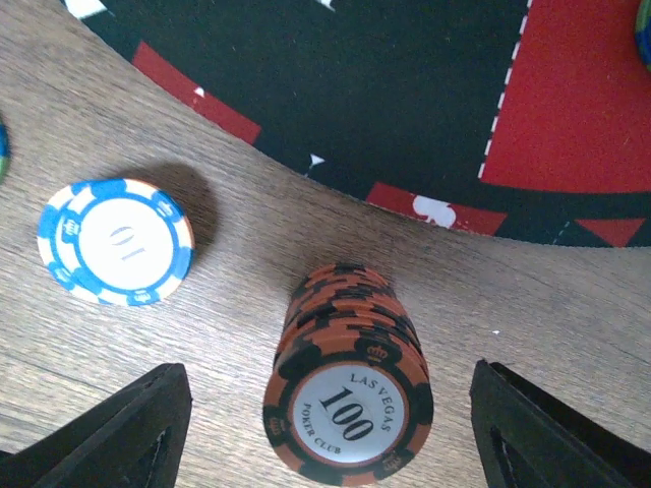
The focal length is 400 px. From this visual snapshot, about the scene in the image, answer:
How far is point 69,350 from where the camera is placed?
0.478 ft

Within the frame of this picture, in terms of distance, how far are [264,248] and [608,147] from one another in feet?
0.392

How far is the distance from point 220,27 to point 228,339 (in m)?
0.104

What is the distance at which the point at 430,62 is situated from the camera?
4.85 inches

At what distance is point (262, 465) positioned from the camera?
0.157m

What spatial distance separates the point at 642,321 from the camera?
0.478 ft

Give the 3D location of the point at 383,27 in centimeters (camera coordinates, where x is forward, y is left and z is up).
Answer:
(12.1, -1.9, 6.6)

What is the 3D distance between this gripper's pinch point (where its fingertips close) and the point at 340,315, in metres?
0.017

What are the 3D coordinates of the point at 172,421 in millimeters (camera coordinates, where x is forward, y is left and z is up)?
(86, 33, -39)

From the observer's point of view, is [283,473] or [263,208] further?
[283,473]

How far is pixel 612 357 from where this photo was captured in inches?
5.86

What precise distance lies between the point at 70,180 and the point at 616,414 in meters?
0.220

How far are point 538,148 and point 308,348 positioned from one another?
0.100 m

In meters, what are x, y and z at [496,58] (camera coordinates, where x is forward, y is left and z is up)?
(0.123, -0.054, 0.058)

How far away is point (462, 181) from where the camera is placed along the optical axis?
0.430 feet

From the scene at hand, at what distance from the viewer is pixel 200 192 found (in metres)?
0.134

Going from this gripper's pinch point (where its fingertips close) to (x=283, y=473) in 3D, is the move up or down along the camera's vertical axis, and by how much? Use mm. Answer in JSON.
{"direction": "down", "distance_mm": 58}

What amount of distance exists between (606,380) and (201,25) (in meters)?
0.191

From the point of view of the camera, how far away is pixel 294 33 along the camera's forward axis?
12.1 centimetres

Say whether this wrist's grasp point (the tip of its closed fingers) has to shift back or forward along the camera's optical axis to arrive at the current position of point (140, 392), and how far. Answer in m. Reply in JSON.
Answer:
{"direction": "back", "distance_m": 0.020}

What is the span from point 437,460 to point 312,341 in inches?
4.16

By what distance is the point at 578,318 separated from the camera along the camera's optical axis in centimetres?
14.5

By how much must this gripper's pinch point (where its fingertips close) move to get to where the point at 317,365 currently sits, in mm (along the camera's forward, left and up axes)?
(-7, 3, 7)

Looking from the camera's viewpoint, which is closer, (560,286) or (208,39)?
(208,39)
